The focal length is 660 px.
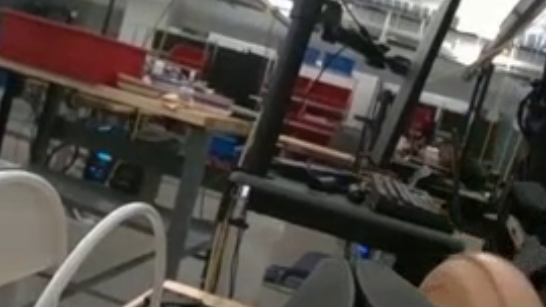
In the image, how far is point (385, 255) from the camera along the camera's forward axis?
4.120ft

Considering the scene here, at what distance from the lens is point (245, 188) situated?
125.7cm

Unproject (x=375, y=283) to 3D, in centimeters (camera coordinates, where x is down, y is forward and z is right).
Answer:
(1.9, 9.3, 1.5)

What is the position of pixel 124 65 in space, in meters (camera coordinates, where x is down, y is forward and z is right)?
(-0.377, 2.852, -0.636)

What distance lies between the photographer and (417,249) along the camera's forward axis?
115.9 cm

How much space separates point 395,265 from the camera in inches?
47.30

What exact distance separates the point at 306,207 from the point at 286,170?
5.77 inches

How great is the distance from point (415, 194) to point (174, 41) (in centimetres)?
388.3

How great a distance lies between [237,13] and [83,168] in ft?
6.89

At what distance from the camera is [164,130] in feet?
11.16

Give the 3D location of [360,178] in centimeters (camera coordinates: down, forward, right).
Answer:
(5.3, 135.4, 18.3)

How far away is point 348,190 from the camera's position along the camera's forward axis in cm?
130.4

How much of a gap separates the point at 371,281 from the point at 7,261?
0.25m

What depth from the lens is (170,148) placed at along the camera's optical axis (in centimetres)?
338.4

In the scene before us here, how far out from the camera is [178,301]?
0.83 m

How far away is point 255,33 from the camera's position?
521.5cm
